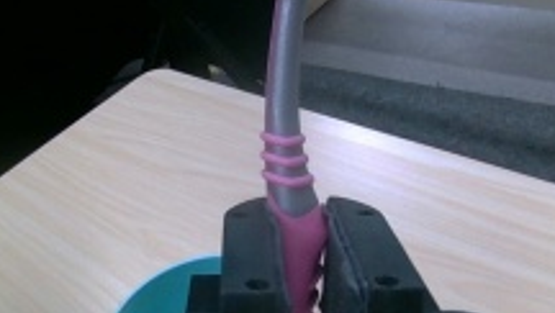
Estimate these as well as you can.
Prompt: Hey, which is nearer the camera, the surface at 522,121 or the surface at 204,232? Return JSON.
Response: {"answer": "surface at 204,232"}

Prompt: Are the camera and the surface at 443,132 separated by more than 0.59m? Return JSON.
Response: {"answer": true}

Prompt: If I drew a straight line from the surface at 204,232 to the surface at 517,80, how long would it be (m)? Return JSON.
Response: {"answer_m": 1.35}

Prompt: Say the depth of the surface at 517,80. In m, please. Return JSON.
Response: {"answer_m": 1.54}

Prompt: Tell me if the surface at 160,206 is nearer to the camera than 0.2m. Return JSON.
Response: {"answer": false}

